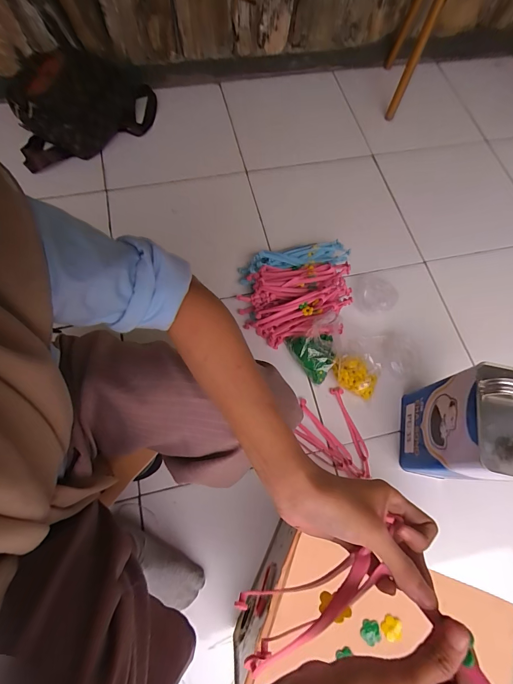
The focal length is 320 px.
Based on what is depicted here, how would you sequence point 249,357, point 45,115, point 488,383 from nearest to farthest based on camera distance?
1. point 249,357
2. point 488,383
3. point 45,115

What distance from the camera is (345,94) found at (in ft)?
3.402

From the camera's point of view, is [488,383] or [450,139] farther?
[450,139]

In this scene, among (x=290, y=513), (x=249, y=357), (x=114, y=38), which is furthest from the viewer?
(x=114, y=38)

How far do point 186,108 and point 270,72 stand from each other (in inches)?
11.49

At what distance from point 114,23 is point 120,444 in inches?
42.56

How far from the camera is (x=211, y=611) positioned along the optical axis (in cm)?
55.1

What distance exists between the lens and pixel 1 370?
190 mm

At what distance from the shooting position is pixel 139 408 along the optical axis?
343 mm

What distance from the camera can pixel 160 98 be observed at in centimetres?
97.5

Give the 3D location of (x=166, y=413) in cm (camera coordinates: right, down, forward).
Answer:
(-9.4, 7.5, 32.9)

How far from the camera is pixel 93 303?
0.249 meters

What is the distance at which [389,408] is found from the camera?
0.867 metres

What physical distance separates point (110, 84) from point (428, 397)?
1.090 metres

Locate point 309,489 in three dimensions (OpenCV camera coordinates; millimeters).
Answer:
(37, 106, 228)

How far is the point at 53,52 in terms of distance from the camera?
0.834 meters

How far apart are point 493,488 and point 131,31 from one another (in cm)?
145.8

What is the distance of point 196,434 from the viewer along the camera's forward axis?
12.55 inches

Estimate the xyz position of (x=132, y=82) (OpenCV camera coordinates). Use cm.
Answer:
(-35.5, -73.9, 93.6)

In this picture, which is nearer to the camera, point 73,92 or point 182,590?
point 182,590

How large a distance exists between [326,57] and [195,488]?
1.330 m

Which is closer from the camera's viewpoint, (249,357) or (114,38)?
(249,357)

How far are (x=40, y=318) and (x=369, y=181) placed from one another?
99.2cm
